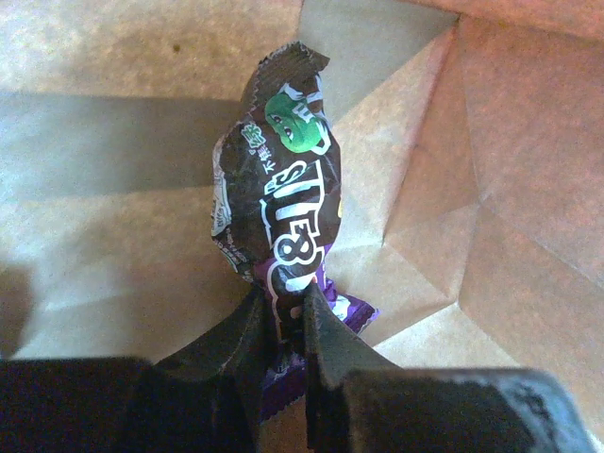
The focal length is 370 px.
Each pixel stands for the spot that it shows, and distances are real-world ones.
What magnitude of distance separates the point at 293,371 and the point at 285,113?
8.3 cm

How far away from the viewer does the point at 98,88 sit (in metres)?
0.101

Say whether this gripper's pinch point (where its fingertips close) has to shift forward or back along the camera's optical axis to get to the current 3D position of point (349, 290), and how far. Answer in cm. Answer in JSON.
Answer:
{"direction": "forward", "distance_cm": 2.6}

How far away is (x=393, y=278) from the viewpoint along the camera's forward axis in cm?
18.7

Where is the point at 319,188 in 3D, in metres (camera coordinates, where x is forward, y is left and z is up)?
(0.117, -0.004, 0.013)

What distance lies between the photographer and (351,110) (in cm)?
14.8

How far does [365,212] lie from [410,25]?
0.287 ft

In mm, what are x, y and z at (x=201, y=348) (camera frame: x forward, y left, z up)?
(84, 24, -27)

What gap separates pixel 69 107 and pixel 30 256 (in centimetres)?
5.4

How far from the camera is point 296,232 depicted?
0.385ft

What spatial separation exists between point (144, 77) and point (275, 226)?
57 millimetres

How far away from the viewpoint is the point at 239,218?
11.4cm

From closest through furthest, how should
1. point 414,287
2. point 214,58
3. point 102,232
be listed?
point 214,58 → point 102,232 → point 414,287

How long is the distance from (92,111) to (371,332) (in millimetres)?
136

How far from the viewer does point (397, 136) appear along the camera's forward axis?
0.169 metres

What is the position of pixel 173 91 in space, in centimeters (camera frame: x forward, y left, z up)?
(11.1, 4.1, 4.2)

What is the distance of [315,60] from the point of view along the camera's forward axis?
0.112 metres

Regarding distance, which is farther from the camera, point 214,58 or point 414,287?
point 414,287

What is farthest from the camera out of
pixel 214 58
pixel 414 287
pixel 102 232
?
pixel 414 287

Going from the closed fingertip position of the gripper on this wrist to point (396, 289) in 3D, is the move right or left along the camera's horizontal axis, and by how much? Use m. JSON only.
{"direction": "right", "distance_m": 0.053}

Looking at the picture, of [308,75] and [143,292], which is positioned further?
[143,292]

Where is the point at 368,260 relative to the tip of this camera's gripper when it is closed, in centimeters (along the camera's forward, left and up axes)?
(3.9, -4.0, 0.9)

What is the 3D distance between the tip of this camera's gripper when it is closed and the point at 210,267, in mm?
32

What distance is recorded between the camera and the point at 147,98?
10.9 cm

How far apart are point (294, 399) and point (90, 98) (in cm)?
11.1

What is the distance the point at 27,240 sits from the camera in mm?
119

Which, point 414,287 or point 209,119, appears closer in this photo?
point 209,119
